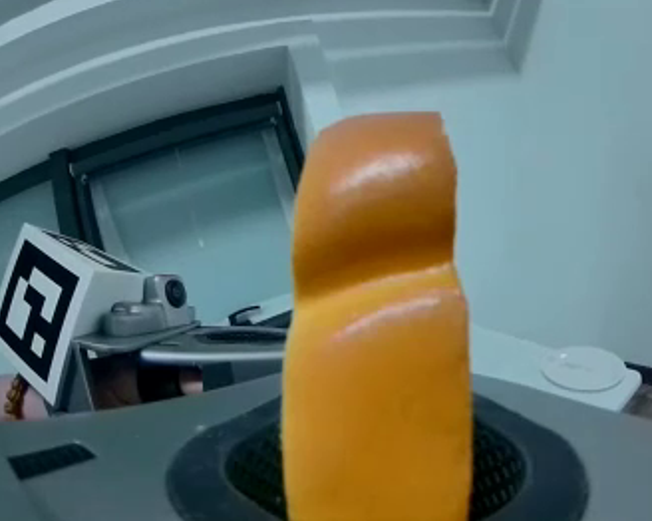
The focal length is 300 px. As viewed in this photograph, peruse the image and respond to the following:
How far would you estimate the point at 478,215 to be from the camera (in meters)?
1.074

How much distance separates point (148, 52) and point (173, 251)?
0.689 m

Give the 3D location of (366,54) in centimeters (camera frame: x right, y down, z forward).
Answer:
(12.8, -75.2, 94.2)

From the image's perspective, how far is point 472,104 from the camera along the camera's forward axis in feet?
3.380

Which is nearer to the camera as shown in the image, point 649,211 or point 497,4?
point 649,211

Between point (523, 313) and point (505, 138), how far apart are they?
790mm

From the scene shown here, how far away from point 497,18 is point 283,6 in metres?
0.998

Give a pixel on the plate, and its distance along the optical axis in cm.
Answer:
(585, 366), 43.8 cm

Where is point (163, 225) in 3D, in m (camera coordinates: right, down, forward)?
(-0.614, -0.120, 1.092)

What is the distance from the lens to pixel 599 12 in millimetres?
564

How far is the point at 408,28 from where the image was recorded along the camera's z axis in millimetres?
962

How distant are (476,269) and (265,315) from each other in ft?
2.760

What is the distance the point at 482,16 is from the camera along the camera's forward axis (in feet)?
3.348

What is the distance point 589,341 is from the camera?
3.548 feet

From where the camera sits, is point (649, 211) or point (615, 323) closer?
point (649, 211)

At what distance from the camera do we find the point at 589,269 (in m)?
1.034

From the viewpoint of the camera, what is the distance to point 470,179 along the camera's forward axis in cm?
105.6

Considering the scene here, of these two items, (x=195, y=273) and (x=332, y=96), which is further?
(x=195, y=273)
